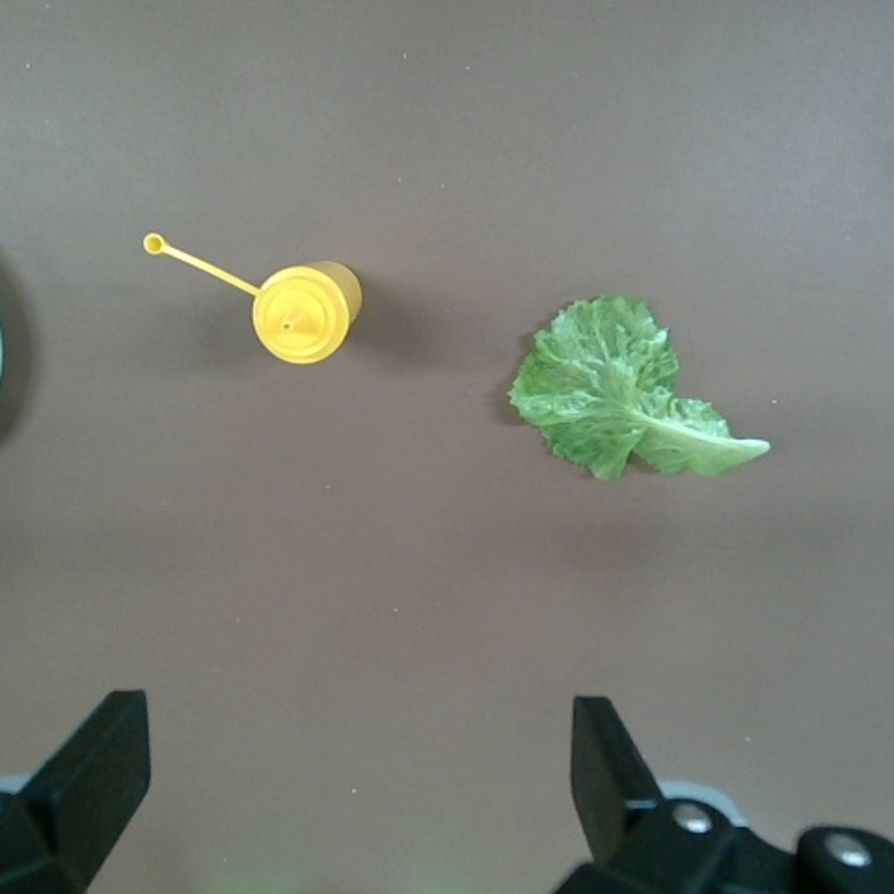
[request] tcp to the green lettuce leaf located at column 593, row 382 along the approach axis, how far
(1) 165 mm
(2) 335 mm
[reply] (2) 335 mm
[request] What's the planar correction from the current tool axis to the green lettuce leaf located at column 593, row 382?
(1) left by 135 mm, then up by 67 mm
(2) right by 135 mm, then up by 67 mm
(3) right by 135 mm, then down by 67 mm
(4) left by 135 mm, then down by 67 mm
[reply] (2) right by 135 mm, then up by 67 mm
